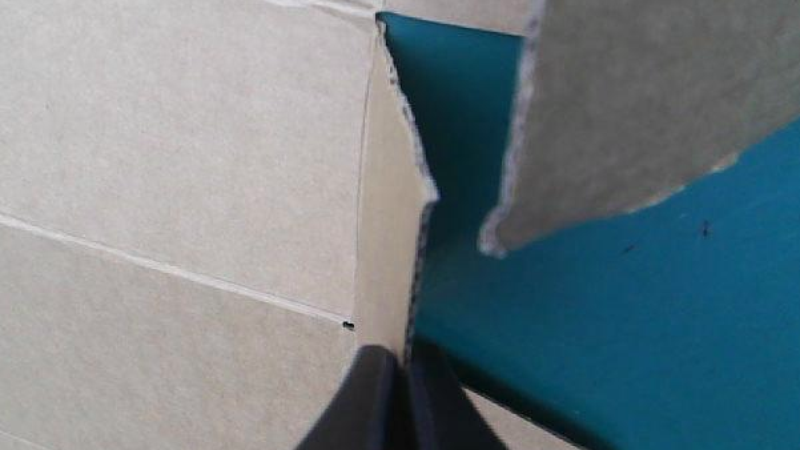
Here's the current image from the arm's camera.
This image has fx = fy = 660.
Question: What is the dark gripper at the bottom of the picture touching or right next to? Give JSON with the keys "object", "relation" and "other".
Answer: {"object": "dark gripper", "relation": "next to", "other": "upright cardboard flap"}

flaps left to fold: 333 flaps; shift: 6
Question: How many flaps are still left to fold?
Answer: 333 flaps

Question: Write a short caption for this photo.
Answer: Gripper at a raised cardboard flap

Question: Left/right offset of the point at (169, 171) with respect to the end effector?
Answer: Should be 2.9 in left.

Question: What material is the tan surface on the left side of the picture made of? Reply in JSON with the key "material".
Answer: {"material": "cardboard"}

